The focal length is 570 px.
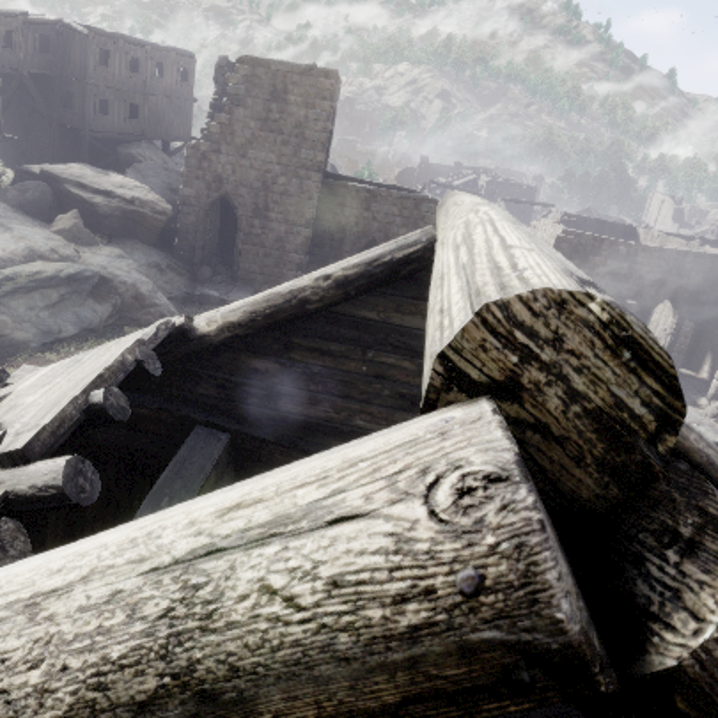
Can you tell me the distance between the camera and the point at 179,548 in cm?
105

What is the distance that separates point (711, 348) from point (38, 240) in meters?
35.5

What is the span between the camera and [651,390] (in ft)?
3.39

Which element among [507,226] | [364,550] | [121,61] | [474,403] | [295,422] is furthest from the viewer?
[121,61]

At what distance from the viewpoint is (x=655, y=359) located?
1013 millimetres

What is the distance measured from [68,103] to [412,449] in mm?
37127

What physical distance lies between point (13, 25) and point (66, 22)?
2.79 meters

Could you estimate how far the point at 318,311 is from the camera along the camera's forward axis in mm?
5771

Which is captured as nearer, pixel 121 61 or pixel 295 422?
pixel 295 422

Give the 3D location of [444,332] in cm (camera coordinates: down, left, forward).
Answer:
(-6, -17, 114)

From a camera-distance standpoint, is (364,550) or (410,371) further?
(410,371)

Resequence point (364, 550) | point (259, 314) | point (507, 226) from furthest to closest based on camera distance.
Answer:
point (259, 314) → point (507, 226) → point (364, 550)

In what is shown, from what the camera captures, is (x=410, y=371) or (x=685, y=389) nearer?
(x=410, y=371)

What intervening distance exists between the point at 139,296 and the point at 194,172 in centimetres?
712

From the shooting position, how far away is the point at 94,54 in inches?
1146

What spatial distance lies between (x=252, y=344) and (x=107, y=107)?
32.2 metres

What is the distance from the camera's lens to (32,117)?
102 ft

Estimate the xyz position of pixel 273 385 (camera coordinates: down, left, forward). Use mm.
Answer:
(259, 928, 6118)

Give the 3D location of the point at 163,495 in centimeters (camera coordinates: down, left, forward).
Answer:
(116, 170, 496)

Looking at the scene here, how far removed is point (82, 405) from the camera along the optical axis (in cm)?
400

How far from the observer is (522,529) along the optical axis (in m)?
0.85

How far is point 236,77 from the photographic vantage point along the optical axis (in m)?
21.9

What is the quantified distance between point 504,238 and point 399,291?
164 inches
